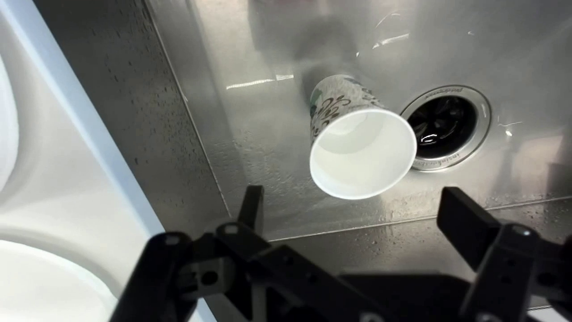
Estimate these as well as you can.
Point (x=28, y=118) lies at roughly 17.1 centimetres from the camera.
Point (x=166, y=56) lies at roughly 32.0 centimetres from the camera.
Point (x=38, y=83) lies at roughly 16.1 centimetres from the camera.
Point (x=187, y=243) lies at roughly 10.7 centimetres from the camera.
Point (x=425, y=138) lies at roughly 40.1 centimetres from the camera.
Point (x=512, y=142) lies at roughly 40.2 centimetres from the camera.
